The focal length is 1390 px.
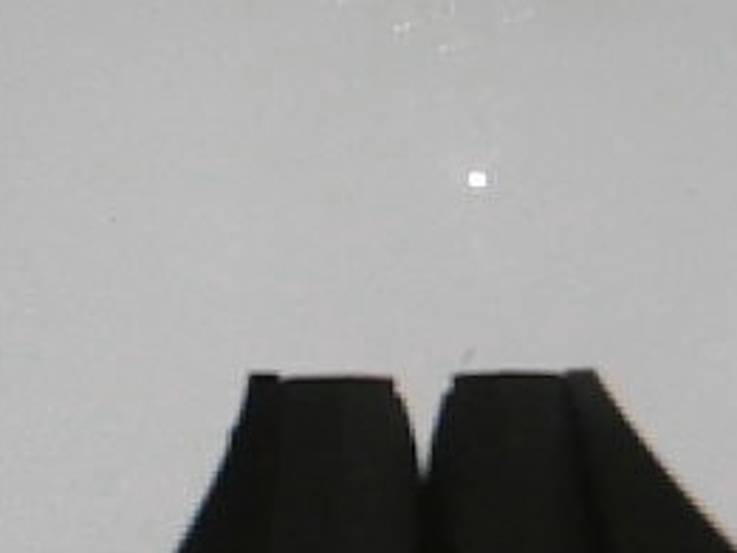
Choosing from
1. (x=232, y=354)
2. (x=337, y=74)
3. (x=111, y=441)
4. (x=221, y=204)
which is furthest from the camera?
(x=337, y=74)

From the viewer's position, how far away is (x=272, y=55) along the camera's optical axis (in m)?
0.468

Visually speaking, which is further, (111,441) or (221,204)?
(221,204)

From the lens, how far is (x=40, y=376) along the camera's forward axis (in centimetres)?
34.6

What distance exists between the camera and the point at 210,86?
45.2cm

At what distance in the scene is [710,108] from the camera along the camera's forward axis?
0.459 meters

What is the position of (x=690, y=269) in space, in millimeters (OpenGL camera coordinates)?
(91, 2, -392)

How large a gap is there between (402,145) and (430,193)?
0.085 feet

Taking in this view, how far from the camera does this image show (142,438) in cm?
33.2

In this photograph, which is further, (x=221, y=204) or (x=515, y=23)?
(x=515, y=23)

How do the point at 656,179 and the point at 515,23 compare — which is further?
the point at 515,23

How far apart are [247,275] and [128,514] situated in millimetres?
85

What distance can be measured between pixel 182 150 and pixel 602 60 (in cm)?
15.4

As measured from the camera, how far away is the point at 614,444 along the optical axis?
0.335ft

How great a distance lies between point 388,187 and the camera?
16.28 inches

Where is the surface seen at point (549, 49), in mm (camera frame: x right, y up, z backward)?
(64, 80, -482)

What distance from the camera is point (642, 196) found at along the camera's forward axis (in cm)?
41.8

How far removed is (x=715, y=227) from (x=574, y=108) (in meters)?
0.070

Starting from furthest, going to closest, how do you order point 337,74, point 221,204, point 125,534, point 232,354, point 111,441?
1. point 337,74
2. point 221,204
3. point 232,354
4. point 111,441
5. point 125,534

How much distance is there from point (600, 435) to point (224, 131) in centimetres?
33.9

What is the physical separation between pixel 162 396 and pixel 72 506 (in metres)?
0.038

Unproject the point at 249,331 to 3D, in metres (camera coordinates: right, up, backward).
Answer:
(-0.030, -0.014, -0.363)

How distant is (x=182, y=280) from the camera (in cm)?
37.6
